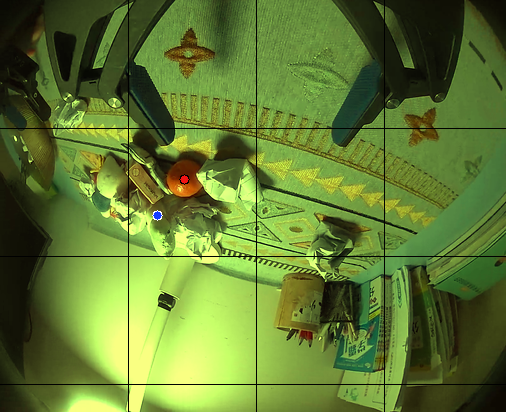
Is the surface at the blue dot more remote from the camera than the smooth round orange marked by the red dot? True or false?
True.
